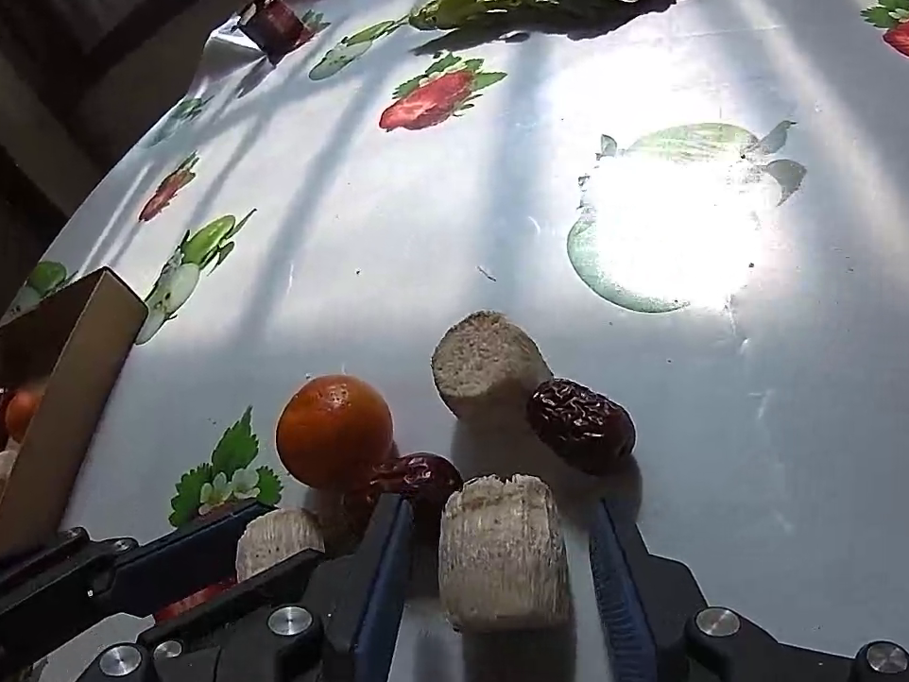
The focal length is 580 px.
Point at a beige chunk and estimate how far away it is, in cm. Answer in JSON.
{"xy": [503, 562], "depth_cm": 10.3}
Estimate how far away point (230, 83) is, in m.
0.533
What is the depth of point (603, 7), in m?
0.267
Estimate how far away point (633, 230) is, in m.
0.170
